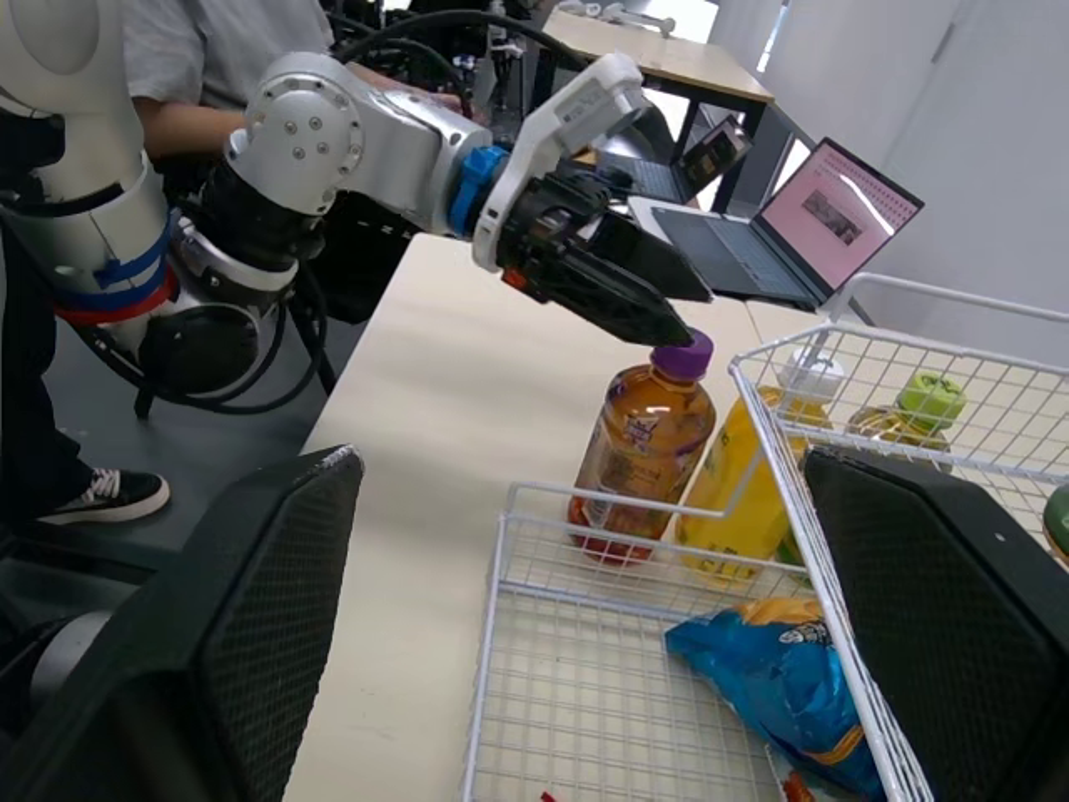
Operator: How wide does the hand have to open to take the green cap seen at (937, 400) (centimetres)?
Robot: approx. 2.9cm
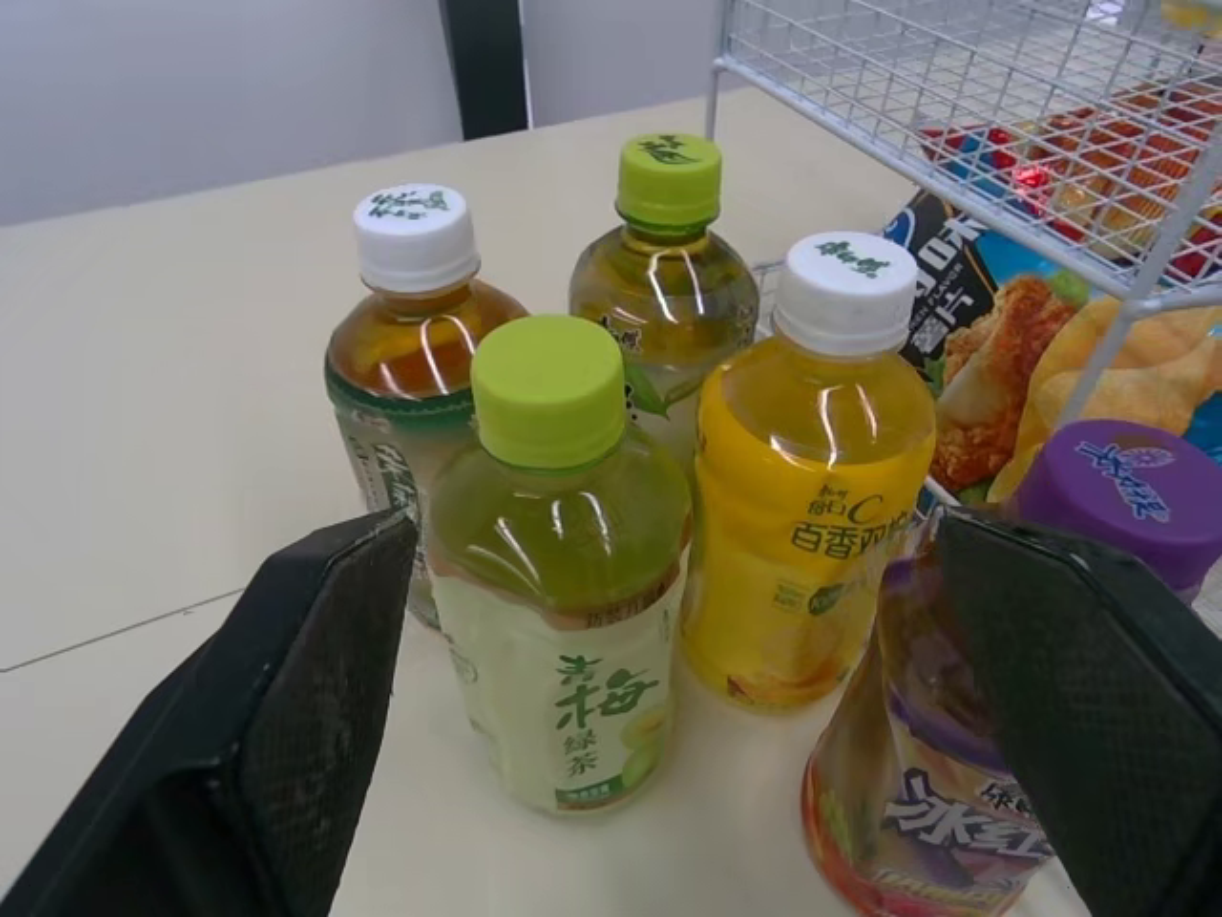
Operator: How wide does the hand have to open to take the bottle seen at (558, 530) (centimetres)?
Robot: approx. 5.8cm
